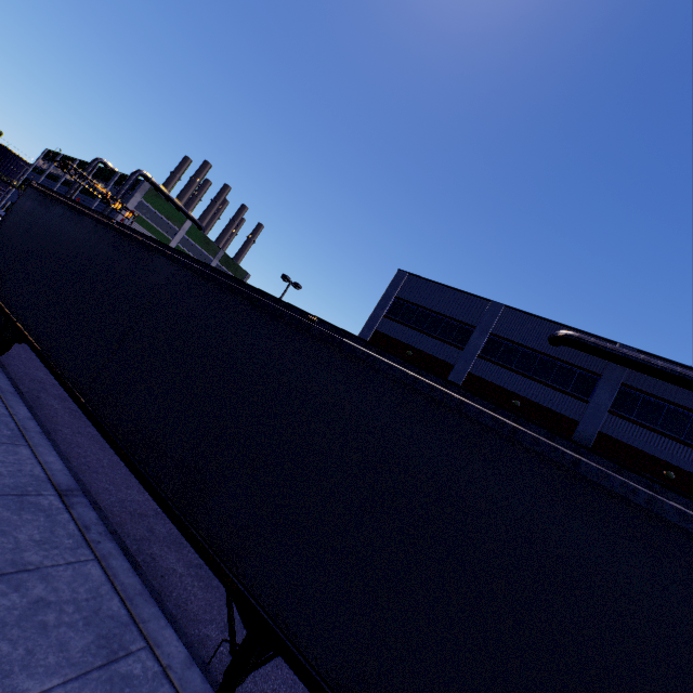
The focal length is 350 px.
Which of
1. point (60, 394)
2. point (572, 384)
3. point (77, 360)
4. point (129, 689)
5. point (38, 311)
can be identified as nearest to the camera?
point (129, 689)

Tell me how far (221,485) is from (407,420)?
7.26ft

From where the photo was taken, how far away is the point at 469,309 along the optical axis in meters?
25.9

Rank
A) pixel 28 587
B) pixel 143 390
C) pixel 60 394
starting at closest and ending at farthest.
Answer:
pixel 28 587 → pixel 143 390 → pixel 60 394

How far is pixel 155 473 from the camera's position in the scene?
427 cm

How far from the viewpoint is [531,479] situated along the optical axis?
2834 mm

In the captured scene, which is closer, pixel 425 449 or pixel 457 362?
pixel 425 449

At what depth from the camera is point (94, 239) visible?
6992 mm

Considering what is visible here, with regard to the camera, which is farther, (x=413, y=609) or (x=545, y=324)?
(x=545, y=324)

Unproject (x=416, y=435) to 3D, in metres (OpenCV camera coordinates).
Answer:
(0.66, 0.85, 3.29)

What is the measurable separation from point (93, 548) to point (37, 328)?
458 cm

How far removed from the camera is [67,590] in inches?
139

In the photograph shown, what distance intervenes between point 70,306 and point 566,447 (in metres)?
7.91

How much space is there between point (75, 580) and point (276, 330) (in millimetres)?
3430

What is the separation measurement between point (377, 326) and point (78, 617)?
25.7 meters

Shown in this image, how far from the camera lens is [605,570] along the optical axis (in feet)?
8.12

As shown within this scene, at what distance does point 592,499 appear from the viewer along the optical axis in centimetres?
264

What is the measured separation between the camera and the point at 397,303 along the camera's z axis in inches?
1120

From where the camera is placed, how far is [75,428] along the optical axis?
7199 millimetres

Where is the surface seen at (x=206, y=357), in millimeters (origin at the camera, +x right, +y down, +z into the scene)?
(-1887, 153, 4664)

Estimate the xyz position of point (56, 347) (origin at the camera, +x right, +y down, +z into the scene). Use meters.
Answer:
(-5.08, 0.01, 6.08)

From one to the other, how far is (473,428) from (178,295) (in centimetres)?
464

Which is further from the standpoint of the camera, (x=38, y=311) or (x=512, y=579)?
(x=38, y=311)
